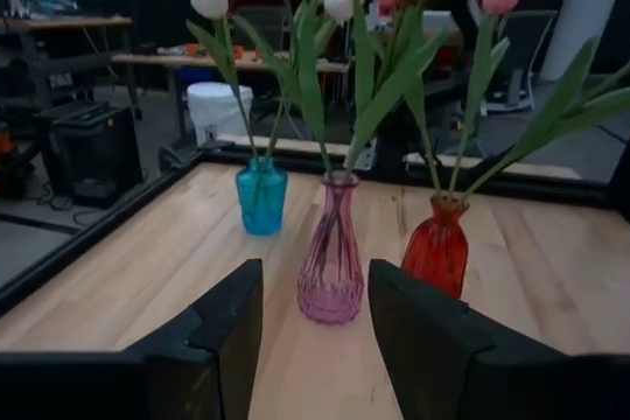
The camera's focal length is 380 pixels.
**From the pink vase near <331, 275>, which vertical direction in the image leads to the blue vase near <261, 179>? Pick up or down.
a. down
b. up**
b.

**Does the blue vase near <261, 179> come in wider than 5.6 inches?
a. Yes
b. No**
b.

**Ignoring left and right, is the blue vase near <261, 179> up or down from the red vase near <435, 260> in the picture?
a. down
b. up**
b.

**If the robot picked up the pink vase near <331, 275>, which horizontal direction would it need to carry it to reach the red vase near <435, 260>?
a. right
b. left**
a.

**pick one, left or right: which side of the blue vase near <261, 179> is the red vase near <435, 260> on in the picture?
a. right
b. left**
a.

